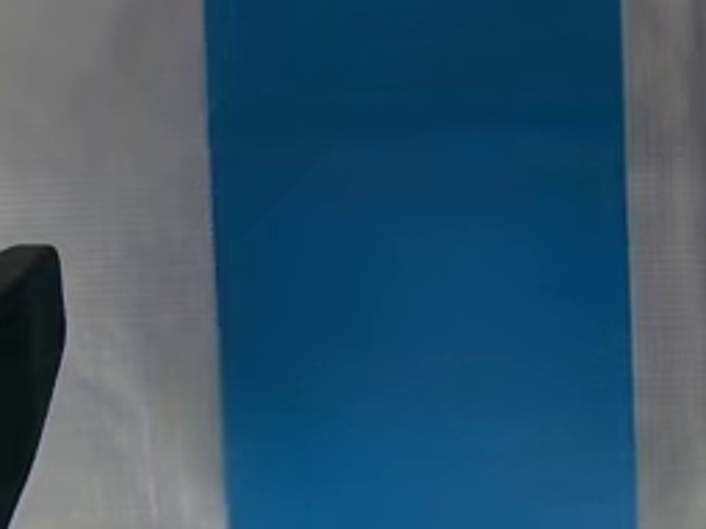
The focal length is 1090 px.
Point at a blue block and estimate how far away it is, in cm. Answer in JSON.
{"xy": [411, 65], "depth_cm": 10.4}
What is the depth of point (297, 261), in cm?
10.4
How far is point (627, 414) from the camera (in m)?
0.10
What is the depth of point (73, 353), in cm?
13.8
